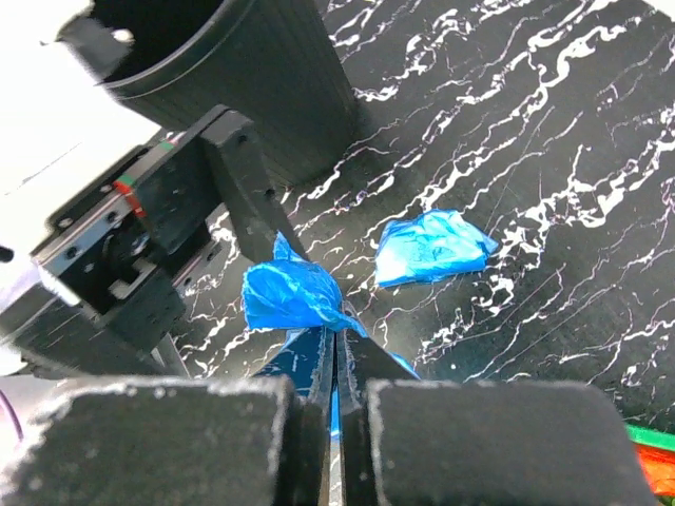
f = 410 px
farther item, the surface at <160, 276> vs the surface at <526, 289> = the surface at <526, 289>
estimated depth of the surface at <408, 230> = 44.2 cm
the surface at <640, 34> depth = 44.2 cm
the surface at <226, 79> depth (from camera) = 33.4 cm
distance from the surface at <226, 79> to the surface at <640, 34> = 44.2 cm
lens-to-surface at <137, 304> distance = 19.7 cm
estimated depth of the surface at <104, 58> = 12.2 cm
